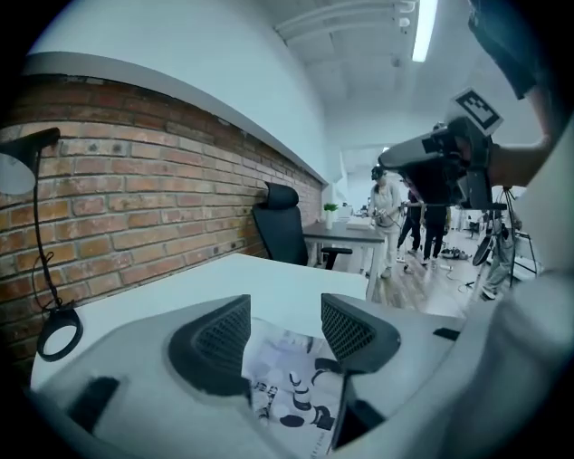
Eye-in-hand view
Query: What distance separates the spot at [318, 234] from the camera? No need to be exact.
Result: 119 centimeters.
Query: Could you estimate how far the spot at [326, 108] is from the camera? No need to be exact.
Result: 220 centimeters.
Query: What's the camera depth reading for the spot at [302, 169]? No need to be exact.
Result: 157 centimeters.
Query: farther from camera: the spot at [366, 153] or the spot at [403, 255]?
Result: The spot at [366, 153].
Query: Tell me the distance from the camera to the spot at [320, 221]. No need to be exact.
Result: 223 centimeters.
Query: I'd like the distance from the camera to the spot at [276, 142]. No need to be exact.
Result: 83 centimeters.
